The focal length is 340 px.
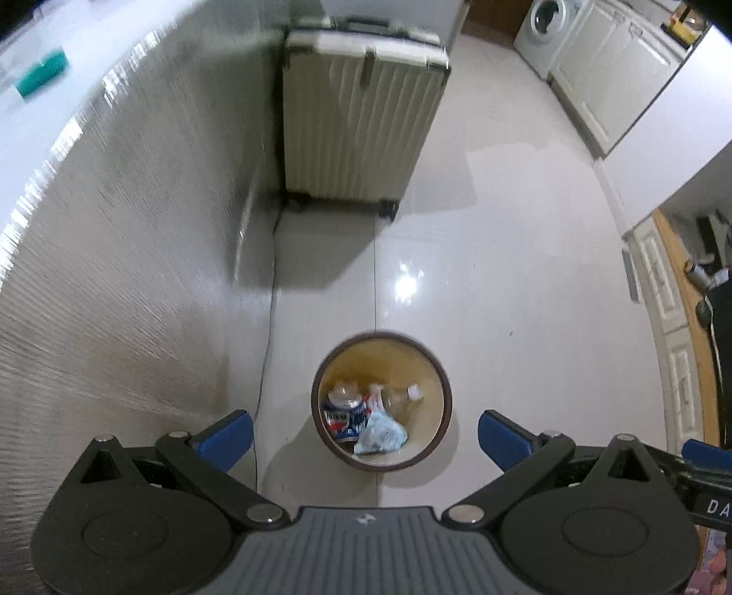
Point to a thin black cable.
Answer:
(268, 347)

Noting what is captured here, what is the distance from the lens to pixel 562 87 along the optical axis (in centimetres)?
144.1

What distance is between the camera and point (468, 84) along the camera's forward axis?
137.9cm

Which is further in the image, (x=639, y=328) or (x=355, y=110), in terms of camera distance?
(x=639, y=328)

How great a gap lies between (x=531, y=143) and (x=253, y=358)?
1518mm

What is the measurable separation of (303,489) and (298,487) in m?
0.012

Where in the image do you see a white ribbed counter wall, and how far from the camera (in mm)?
[114,274], 162 mm

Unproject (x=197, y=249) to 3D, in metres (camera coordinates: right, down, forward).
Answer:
(-0.169, -0.085, 0.307)

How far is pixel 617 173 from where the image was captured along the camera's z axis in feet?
3.845

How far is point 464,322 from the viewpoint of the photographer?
3.045ft

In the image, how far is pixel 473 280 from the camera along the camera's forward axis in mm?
976

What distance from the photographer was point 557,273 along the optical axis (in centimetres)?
104.5

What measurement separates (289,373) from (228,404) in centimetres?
34.0

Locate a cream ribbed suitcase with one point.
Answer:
[357,123]

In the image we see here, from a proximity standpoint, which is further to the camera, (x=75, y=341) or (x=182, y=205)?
(x=182, y=205)

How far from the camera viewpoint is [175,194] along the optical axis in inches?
9.22

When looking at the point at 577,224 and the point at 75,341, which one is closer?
the point at 75,341

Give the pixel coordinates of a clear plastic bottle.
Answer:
[403,396]

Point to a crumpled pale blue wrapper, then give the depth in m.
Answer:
(382, 433), 0.668 m

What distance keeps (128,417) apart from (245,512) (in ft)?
0.597

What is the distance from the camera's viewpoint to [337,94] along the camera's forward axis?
1.923ft

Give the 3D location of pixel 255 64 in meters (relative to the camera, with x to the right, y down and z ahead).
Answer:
(-0.164, -0.401, 0.370)

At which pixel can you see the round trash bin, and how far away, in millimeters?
(436, 368), 603 millimeters
